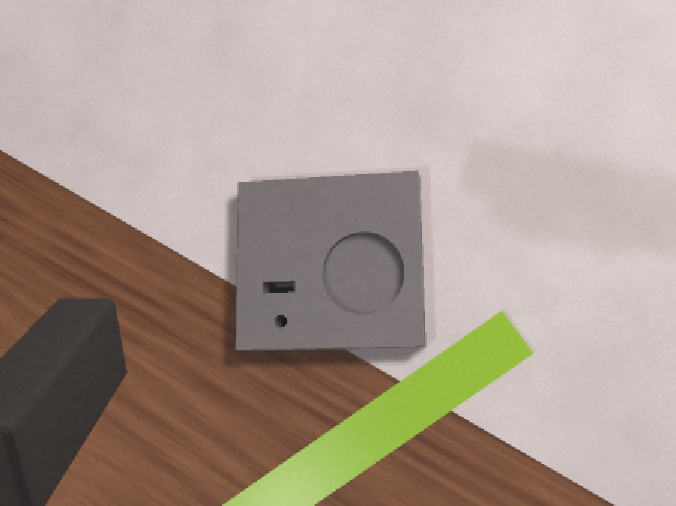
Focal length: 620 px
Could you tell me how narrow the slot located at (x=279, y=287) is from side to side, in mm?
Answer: 5
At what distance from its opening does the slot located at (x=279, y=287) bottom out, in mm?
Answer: 9
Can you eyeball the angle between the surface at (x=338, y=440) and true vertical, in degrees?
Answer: 90
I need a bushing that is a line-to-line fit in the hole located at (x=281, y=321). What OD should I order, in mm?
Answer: 6
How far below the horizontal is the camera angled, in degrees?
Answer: 75
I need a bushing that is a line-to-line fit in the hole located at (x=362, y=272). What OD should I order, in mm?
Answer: 35
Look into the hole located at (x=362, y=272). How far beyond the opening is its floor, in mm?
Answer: 4
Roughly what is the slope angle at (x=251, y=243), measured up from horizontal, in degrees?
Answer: 0
